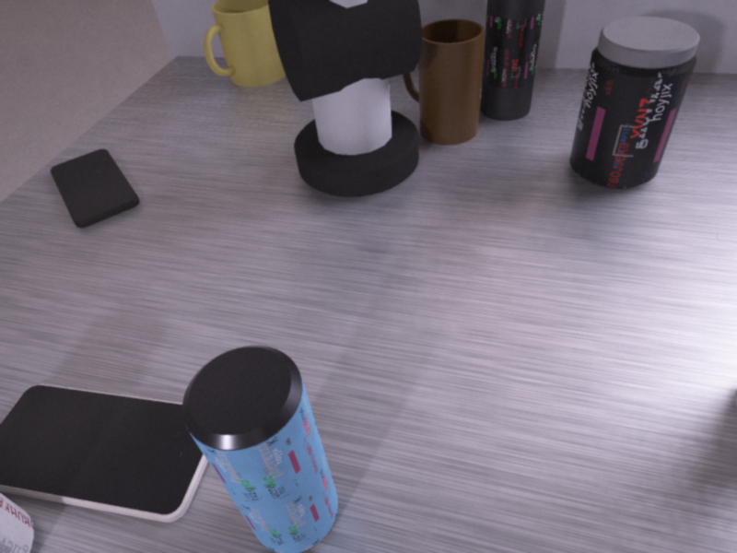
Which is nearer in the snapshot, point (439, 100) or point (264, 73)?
point (439, 100)

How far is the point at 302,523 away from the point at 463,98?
1.474 feet

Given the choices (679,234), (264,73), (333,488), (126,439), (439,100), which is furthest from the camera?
(264,73)

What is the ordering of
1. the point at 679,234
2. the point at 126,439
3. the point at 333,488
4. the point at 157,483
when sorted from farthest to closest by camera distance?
the point at 679,234 → the point at 126,439 → the point at 157,483 → the point at 333,488

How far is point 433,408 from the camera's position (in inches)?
14.43

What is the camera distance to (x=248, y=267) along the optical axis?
48.5 centimetres

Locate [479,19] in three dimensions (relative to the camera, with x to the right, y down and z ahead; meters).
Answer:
(0.146, -0.338, 0.699)

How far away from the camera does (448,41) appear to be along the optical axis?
0.58m

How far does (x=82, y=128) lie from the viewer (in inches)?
91.74

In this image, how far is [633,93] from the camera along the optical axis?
0.45m

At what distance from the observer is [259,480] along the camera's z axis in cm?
23.6

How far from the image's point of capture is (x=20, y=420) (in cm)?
37.8

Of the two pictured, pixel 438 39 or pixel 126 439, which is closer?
pixel 126 439

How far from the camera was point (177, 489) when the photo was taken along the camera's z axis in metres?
0.33

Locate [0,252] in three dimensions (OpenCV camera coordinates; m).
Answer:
(-0.370, -0.025, 0.533)

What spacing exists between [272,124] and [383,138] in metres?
0.20

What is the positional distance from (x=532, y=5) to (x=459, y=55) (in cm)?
9.5

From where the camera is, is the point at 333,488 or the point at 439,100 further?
the point at 439,100

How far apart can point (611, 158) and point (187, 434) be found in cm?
43.3

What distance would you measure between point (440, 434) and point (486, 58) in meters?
0.44

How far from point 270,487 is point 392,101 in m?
0.56

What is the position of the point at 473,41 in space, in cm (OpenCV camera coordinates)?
(10.5, -23.3, 52.7)

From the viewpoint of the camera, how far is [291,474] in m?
0.24
